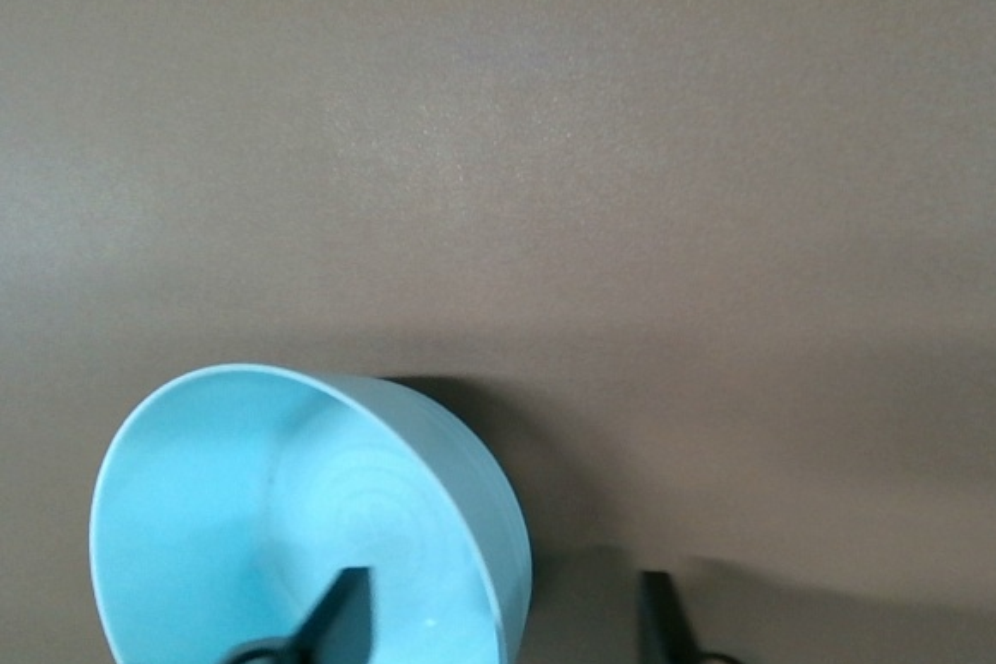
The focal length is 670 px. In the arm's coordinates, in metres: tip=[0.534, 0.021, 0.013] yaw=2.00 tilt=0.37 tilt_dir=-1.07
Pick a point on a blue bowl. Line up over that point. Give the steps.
Blue bowl: at (258, 529)
Going straight down, the gripper lands at: (529, 578)
Offset right in the image ≈ -0.092 m
Offset up in the image ≈ 0.000 m
Image right, in the arm's axes = (cos(yaw), sin(yaw)) = (cos(2.00), sin(2.00)) = (-0.416, 0.909)
Image up, in the arm's axes = (-sin(yaw), cos(yaw)) = (-0.909, -0.416)
Move = offset right * image right + offset up * image up = -0.092 * (-0.416, 0.909) + 0.000 * (-0.909, -0.416) = (0.038, -0.084) m
Goal = tip + move = (0.534, 0.021) + (0.038, -0.084) = (0.572, -0.063) m
Distance to move = sqrt(0.038^2 + (-0.084)^2) = 0.092 m
Lined up already (within 0.02 m)? 0.092 >= 0.02, so no
